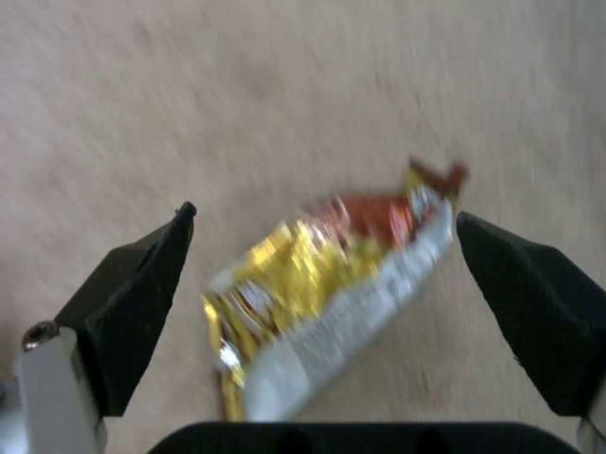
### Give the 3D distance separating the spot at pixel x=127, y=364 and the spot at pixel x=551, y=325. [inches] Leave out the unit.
4.4

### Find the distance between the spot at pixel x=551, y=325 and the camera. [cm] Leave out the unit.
7.9

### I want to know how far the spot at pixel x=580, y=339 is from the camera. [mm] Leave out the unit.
71

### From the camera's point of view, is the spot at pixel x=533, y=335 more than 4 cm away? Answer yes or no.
Yes.

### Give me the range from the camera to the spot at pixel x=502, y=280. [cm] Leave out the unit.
9.9

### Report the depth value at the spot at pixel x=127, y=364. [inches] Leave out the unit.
3.2

